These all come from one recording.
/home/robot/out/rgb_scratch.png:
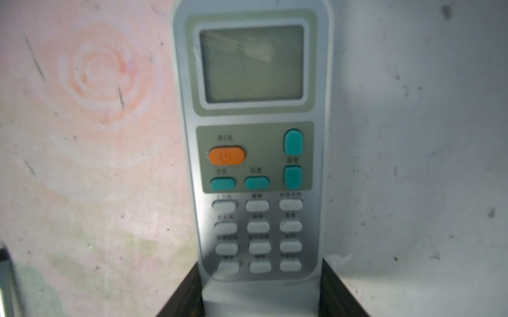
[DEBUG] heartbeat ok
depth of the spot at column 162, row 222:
93 mm
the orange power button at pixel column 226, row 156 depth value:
66 mm
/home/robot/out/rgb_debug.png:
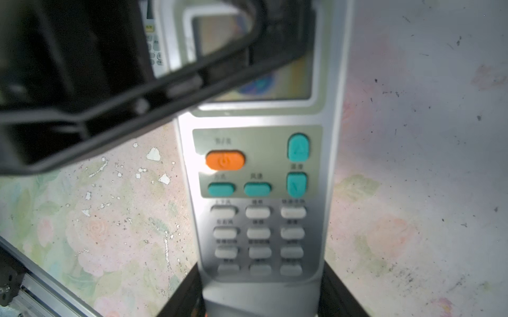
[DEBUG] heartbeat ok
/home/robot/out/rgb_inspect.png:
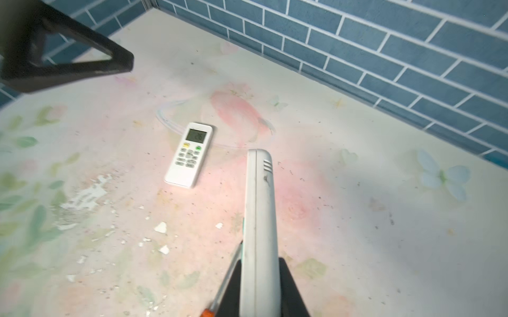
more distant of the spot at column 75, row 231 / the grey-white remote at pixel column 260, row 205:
the spot at column 75, row 231
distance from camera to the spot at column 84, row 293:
273 mm
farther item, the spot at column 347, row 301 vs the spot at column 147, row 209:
the spot at column 147, row 209
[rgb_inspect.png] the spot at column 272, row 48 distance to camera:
507 mm
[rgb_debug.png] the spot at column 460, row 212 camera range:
192 mm
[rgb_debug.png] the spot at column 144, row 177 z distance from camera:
252 mm
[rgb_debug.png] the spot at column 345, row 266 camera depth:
212 mm
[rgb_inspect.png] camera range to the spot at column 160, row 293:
275 mm
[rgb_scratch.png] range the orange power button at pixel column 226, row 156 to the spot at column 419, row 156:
88 mm
